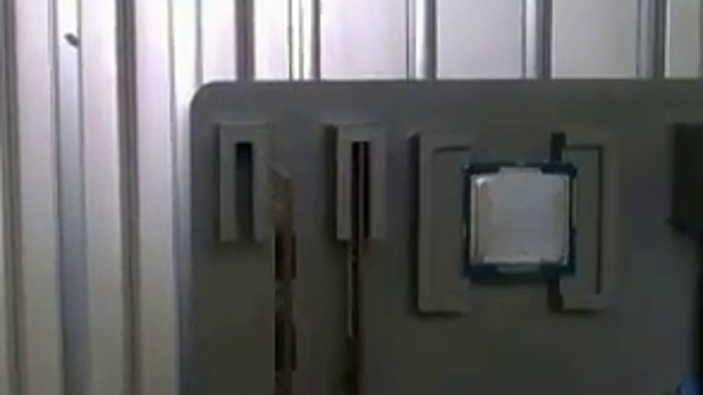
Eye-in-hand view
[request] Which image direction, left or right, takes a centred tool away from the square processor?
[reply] Left.
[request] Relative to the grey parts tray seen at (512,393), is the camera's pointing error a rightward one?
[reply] No.
